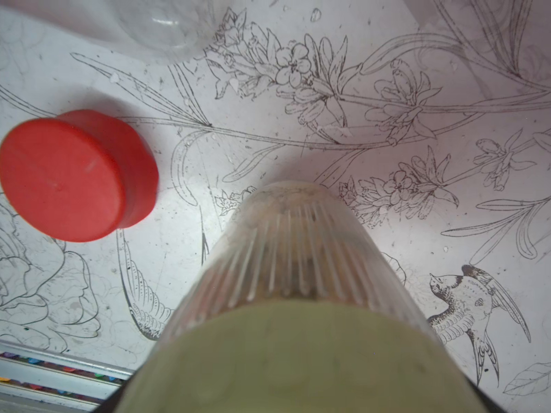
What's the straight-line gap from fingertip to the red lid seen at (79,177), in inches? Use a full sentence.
The red lid seen at (79,177) is located 5.3 in from the end effector's fingertips.

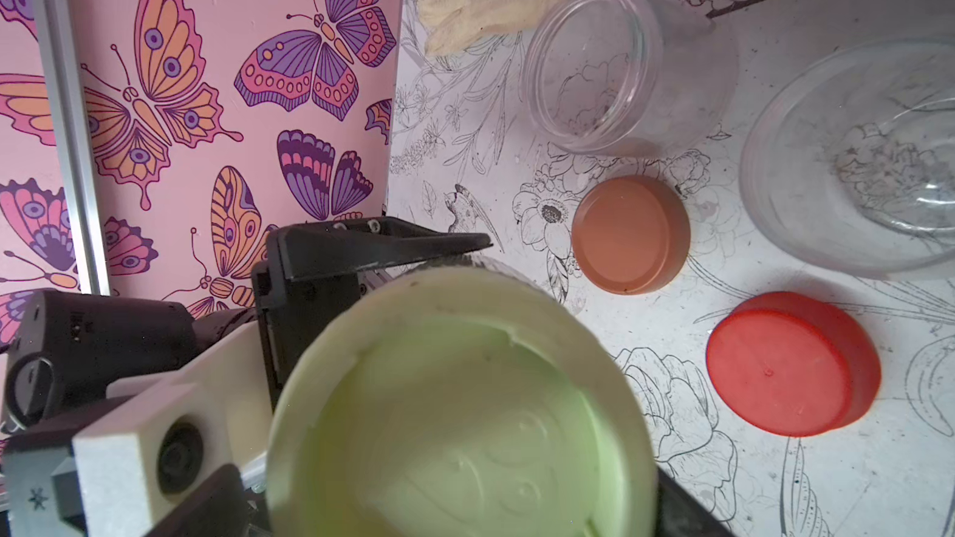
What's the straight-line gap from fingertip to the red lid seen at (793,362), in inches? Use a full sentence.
The red lid seen at (793,362) is located 8.7 in from the end effector's fingertips.

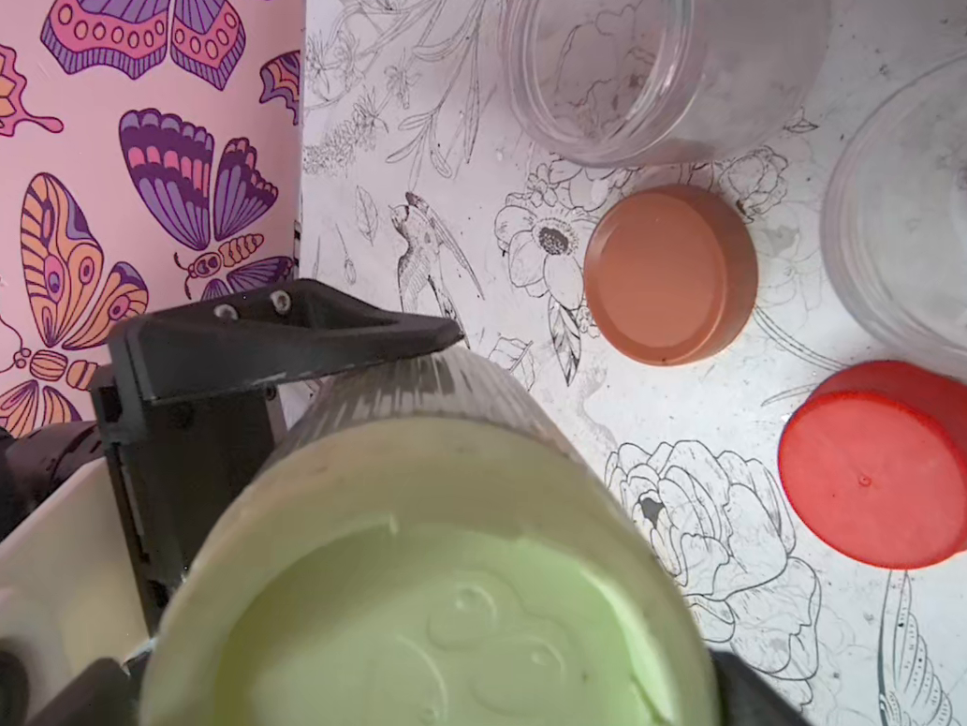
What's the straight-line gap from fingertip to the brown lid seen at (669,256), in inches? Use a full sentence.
The brown lid seen at (669,256) is located 10.0 in from the end effector's fingertips.

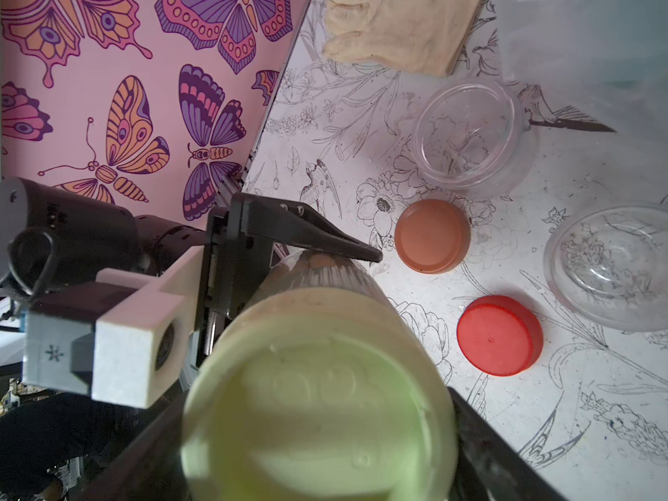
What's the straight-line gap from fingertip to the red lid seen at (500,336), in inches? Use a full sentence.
The red lid seen at (500,336) is located 9.7 in from the end effector's fingertips.

